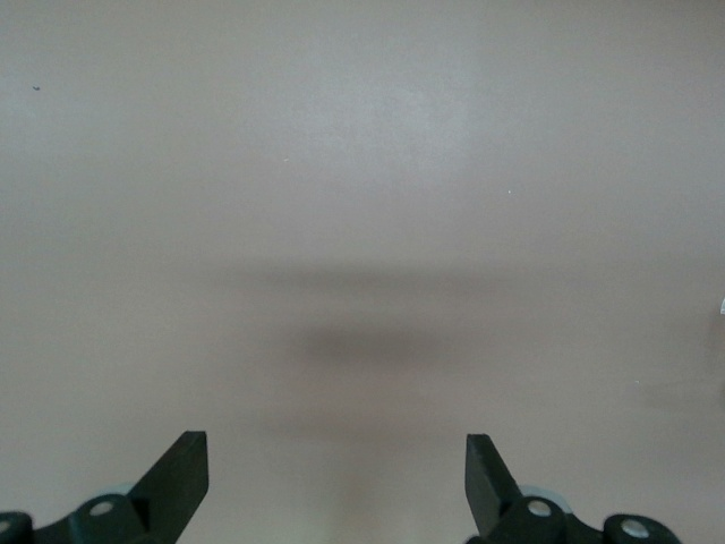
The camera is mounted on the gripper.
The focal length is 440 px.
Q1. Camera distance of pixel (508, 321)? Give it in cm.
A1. 56.8

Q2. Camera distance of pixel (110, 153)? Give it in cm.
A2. 53.7

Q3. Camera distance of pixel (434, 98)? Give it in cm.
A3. 51.0

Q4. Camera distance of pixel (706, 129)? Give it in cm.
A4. 50.8

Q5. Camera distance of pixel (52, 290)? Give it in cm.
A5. 57.9

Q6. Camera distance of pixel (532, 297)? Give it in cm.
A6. 56.0

